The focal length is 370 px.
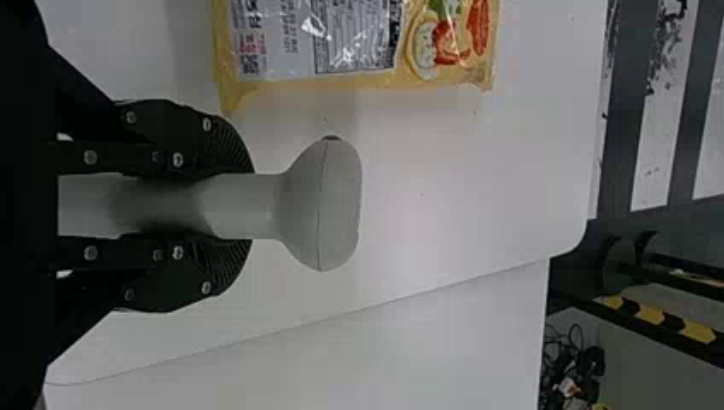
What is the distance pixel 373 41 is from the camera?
246mm

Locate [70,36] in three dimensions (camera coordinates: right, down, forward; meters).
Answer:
(-0.179, -0.101, 0.222)

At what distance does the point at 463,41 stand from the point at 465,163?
5.20 inches

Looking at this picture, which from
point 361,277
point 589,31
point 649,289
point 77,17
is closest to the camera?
point 77,17

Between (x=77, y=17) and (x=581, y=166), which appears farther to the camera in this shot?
(x=581, y=166)

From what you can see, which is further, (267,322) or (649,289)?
(649,289)

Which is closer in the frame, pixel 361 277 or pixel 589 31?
pixel 361 277

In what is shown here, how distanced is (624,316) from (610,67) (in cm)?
115.9

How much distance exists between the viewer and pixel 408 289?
0.373 m

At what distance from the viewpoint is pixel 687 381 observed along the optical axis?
172.3cm

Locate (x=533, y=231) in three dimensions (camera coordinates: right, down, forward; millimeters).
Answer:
(203, 34, 453)

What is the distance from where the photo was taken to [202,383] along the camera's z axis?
0.317 m

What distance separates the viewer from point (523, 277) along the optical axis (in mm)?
518

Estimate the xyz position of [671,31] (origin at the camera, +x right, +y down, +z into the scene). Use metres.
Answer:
(1.586, -0.897, 1.920)

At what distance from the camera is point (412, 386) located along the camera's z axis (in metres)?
0.440

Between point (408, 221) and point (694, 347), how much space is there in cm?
122.8

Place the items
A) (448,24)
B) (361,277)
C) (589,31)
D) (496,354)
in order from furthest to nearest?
(496,354) → (589,31) → (361,277) → (448,24)

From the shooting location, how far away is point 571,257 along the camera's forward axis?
71.51 inches

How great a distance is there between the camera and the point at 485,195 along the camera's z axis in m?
0.403

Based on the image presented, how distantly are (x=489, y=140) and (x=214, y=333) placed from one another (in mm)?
318

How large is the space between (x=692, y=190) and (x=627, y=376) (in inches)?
50.60

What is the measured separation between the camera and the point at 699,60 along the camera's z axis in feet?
6.897

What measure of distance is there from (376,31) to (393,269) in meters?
0.212
